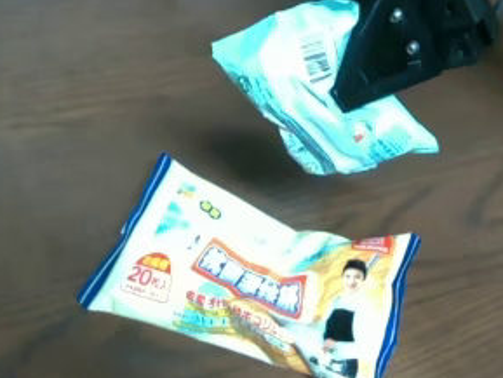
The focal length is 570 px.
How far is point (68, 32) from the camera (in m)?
0.600
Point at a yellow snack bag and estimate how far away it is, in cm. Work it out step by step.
Pixel: (281, 293)
Opposite edges: (128, 221), (395, 332)
Apparent size = √((395 - 128)² + (332 - 221)²) = 289 px
True size ≈ 21.8 cm
Distance = focal length × true size / apparent size = 570 × 21.8 / 289 = 43.0 cm
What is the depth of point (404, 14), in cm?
31.5
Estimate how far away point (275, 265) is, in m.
0.425
